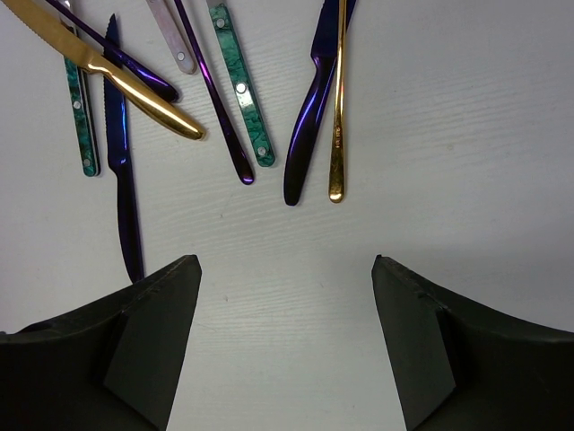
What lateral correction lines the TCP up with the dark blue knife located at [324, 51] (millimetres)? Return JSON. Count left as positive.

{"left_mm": -25}

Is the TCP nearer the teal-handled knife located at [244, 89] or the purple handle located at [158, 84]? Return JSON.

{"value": "teal-handled knife"}

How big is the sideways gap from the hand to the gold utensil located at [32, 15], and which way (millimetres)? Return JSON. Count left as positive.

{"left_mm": 193}

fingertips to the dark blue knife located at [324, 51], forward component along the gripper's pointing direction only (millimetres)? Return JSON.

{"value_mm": 150}

